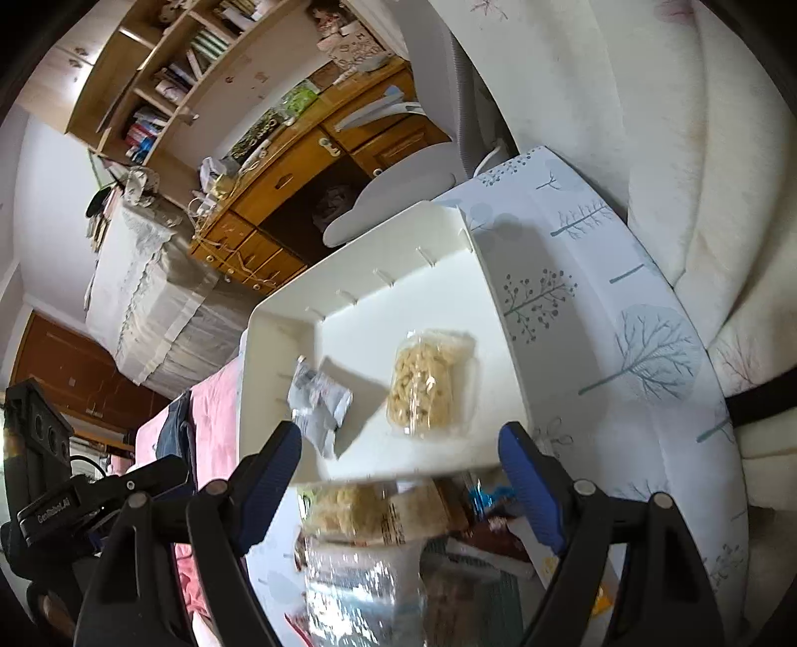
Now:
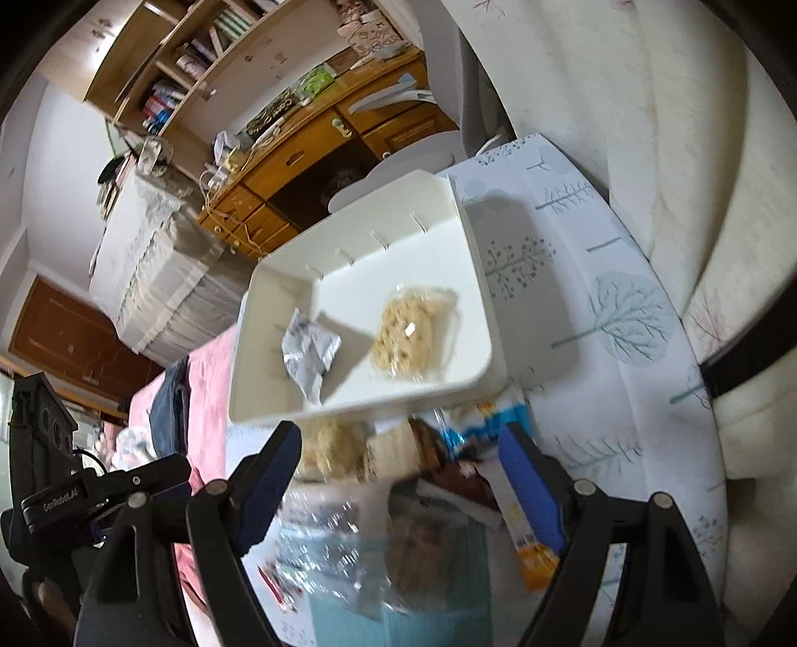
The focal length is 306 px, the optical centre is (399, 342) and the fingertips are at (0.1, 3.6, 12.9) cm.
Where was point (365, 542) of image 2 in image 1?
[397, 605]
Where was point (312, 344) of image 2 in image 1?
[320, 399]
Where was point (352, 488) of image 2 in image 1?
[379, 549]
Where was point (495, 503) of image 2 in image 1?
[526, 556]
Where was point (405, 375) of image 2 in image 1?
[425, 431]
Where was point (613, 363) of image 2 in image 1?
[642, 406]
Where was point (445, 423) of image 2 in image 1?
[473, 484]
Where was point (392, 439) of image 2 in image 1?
[416, 498]
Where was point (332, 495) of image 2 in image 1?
[359, 557]
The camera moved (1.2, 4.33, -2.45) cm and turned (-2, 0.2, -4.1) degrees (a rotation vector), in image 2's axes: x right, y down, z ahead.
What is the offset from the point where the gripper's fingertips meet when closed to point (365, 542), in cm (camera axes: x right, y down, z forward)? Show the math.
Same point in image 1: (397, 605)
Lens distortion: too large to triangulate
Estimated depth ≈ 20.8 cm
Right of the camera ≈ -2.8 cm
Down from the camera ≈ 16.2 cm
Offset = (right, down, depth) - fingertips = (-2.8, 16.2, 20.8) - (0.1, 3.6, 12.9) = (-2.9, 12.6, 7.9) cm
Between the fingers? no
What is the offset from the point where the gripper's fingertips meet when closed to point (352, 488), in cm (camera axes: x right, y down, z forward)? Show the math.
Same point in image 1: (379, 549)
Lens distortion: too large to triangulate
Estimated depth ≈ 24.8 cm
Right of the camera ≈ -4.2 cm
Down from the camera ≈ 13.0 cm
Offset = (right, down, depth) - fingertips = (-4.2, 13.0, 24.8) - (0.1, 3.6, 12.9) = (-4.3, 9.4, 11.9) cm
Between the fingers? no
